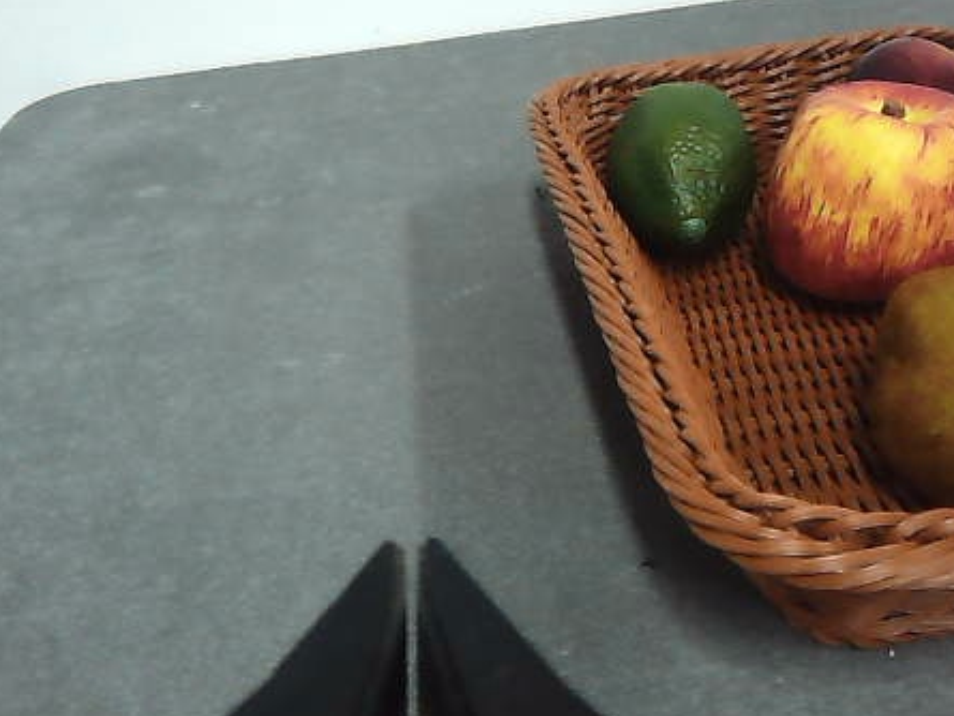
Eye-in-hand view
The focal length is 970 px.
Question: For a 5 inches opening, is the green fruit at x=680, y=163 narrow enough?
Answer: yes

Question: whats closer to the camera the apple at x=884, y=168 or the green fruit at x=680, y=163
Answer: apple

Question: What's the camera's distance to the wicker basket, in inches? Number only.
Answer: 12.5

